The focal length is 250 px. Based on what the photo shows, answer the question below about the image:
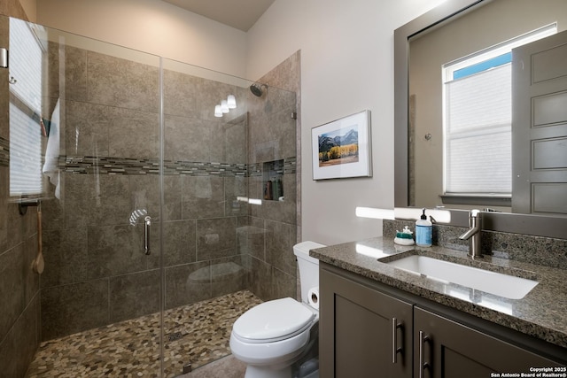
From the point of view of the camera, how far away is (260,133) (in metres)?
2.37

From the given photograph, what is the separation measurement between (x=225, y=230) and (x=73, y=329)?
1.31 meters

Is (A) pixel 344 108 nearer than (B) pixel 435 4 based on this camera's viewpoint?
No

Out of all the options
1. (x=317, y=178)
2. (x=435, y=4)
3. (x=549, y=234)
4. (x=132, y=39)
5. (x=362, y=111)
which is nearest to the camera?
(x=549, y=234)

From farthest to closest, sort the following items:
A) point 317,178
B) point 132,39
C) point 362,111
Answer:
point 132,39 → point 317,178 → point 362,111

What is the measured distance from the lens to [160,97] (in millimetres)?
2080

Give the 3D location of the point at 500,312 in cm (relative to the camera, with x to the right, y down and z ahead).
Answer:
(49, 28, 57)

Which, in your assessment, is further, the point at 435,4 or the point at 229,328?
the point at 229,328

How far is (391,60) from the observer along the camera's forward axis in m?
1.40

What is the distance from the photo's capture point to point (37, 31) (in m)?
1.64

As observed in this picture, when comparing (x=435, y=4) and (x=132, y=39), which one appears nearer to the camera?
(x=435, y=4)

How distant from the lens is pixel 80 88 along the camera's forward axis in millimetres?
1886

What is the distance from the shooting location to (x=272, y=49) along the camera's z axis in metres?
2.53

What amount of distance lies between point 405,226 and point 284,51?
1.90 metres

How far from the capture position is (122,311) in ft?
6.60

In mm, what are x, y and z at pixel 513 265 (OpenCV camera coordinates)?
(822, 272, 897)

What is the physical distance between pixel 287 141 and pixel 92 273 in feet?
6.18

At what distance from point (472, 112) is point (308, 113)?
1.14 metres

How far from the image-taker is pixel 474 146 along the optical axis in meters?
1.14

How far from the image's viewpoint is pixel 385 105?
4.70 ft

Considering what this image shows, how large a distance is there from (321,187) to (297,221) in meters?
0.43

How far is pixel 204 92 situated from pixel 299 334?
2.04 meters

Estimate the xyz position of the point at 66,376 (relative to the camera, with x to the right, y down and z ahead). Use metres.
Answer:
(-1.38, 1.19, 1.59)
